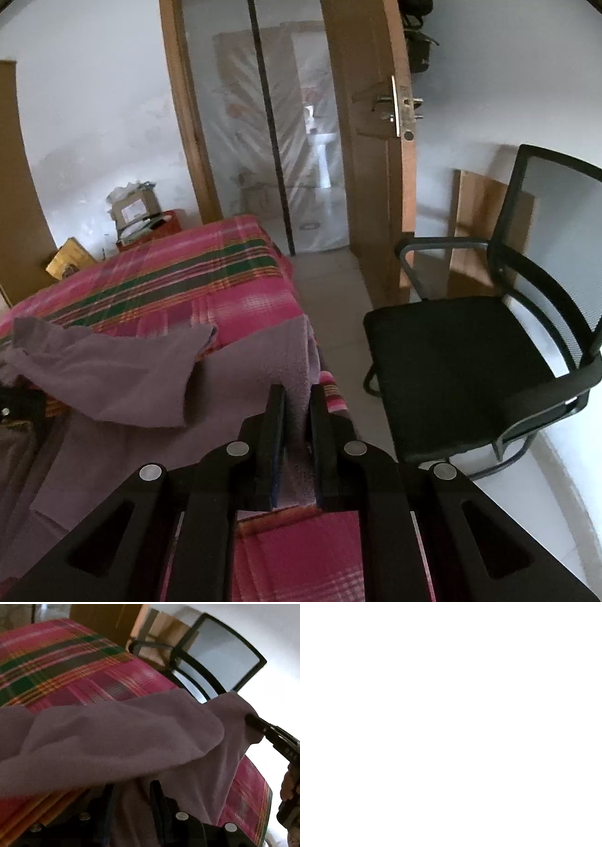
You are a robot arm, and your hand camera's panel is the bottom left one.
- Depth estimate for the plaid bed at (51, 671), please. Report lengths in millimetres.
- 203 mm
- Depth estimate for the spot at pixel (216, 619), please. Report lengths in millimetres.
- 686 mm
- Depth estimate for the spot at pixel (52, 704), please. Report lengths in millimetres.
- 172 mm
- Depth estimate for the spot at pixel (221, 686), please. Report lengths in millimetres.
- 779 mm
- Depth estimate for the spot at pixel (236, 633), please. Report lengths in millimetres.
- 657 mm
